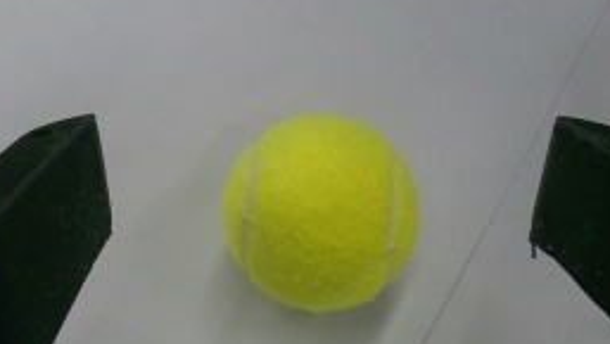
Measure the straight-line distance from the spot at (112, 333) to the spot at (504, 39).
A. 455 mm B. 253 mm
B.
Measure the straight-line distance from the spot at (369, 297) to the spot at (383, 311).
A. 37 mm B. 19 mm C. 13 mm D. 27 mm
A.
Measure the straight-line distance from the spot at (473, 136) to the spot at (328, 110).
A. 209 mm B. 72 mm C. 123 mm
B.
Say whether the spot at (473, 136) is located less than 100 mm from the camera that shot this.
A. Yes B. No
B.
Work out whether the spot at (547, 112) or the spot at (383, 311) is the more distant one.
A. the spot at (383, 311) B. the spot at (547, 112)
B.
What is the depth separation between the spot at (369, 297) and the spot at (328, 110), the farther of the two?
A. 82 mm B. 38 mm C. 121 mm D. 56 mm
A.
